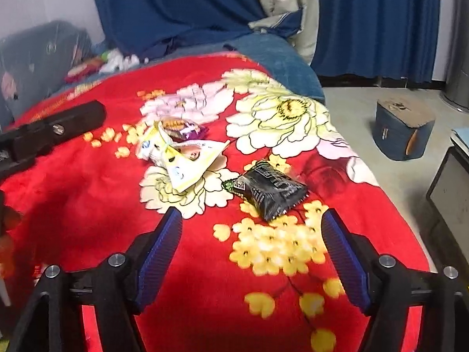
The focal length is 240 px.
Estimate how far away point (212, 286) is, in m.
0.146
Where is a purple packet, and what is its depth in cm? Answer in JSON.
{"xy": [183, 129], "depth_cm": 27.9}
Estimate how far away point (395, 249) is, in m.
0.150
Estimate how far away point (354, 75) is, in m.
1.757
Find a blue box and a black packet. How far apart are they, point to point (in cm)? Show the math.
Blue box: pixel (402, 129), depth ≈ 96.0 cm
Black packet: pixel (269, 192), depth ≈ 20.0 cm
Difference in the image plane ≈ 70.0 cm
Depth difference = 96.0 - 20.0 = 76.0 cm
Straight-line distance = sqrt(difference in the image plane^2 + depth difference^2) = sqrt(70.0^2 + 76.0^2) = 103.3 cm
